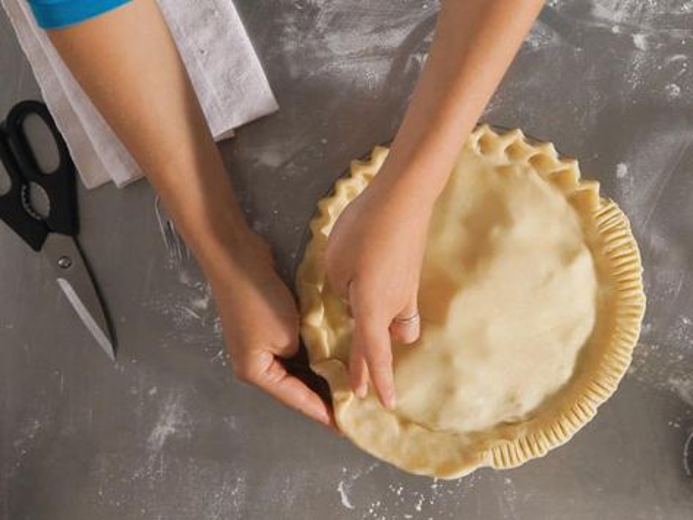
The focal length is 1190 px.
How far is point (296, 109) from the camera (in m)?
0.918
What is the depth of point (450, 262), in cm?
84.1
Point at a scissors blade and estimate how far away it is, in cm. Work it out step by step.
Position in the image: (78, 287)
Endpoints: (52, 233), (115, 359)
Apparent size = √((115 - 52)² + (359 - 233)²) = 141 px
Actual size ≈ 10.8 cm
Distance = focal length × actual size / apparent size = 1190 × 10.8 / 141 = 91.1 cm
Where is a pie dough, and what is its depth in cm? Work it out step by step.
Position in the image: (491, 314)
Endpoints: (383, 457), (588, 182)
Apparent size = √((588 - 383)² + (457 - 182)²) = 343 px
Actual size ≈ 24.5 cm
Distance = focal length × actual size / apparent size = 1190 × 24.5 / 343 = 85.0 cm
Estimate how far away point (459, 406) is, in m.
0.839
